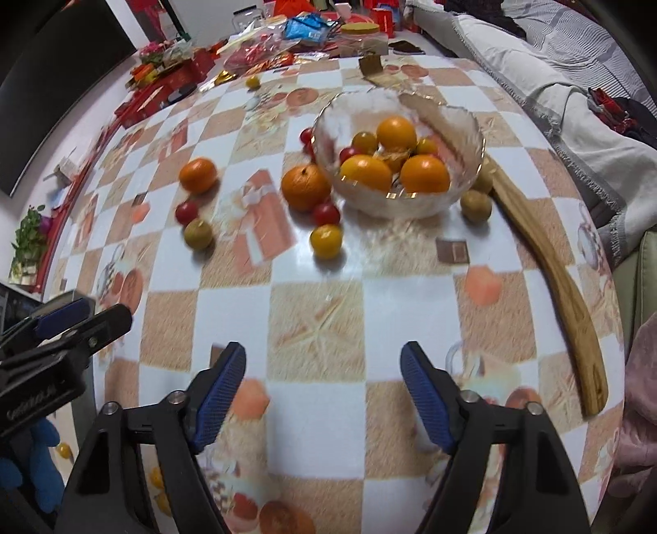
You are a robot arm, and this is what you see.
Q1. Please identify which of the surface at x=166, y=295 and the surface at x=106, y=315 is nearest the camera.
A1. the surface at x=106, y=315

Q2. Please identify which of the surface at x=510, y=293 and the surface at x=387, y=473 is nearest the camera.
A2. the surface at x=387, y=473

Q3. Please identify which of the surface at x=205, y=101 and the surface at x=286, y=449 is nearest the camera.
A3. the surface at x=286, y=449

